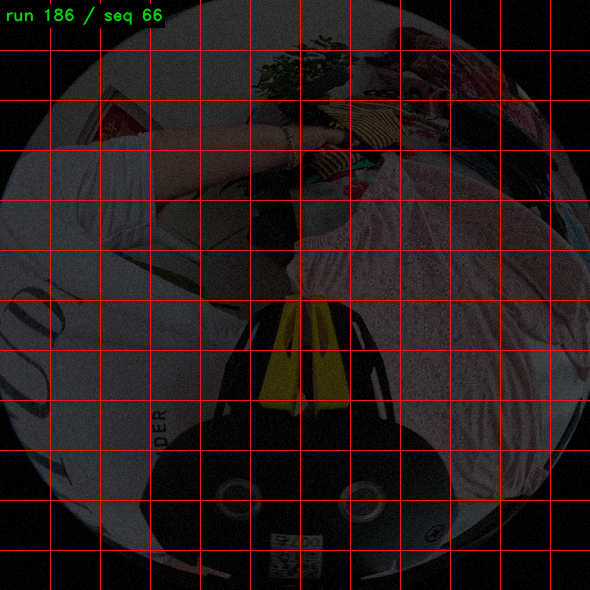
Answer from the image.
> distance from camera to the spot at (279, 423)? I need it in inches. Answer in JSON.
{"value_in": 1.9}
